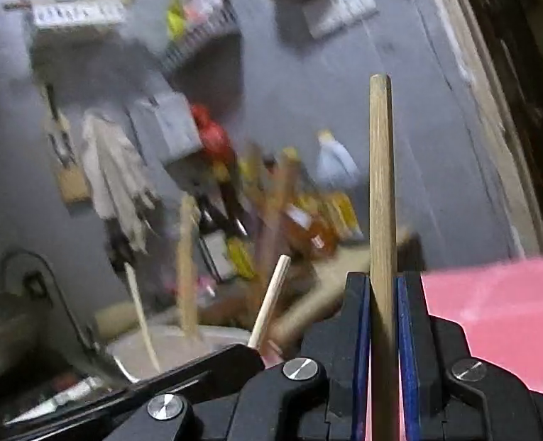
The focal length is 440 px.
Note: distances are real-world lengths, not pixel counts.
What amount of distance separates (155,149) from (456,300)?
2.927 feet

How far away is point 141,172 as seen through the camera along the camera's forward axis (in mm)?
1056

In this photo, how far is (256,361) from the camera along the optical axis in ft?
0.53

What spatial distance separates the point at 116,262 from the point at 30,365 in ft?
1.27

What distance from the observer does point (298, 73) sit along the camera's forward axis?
984 mm

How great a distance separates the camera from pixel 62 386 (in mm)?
516

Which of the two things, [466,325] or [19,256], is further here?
[19,256]

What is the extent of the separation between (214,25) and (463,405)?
1.08 meters

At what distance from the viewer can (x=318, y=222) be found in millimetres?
963

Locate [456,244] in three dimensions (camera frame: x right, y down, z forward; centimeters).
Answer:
(38.3, 5.7, 85.9)

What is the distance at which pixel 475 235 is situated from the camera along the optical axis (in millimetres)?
822

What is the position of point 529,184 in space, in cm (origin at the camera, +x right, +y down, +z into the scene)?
(50.2, -6.3, 74.8)

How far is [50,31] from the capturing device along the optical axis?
87.0cm

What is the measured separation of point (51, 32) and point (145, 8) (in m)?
0.37

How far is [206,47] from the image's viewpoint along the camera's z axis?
1109 millimetres

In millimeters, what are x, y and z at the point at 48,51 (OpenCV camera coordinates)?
(-590, -394, 946)

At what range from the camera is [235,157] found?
121.7 centimetres

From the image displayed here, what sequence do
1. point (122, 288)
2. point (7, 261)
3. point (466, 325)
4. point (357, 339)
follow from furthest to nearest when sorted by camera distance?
1. point (122, 288)
2. point (7, 261)
3. point (466, 325)
4. point (357, 339)

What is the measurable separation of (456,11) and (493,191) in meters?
0.36

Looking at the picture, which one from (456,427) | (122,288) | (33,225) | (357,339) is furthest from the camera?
(122,288)

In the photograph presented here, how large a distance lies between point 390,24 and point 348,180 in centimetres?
33.4

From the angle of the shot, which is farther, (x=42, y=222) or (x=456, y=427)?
(x=42, y=222)

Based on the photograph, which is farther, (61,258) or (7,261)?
(61,258)
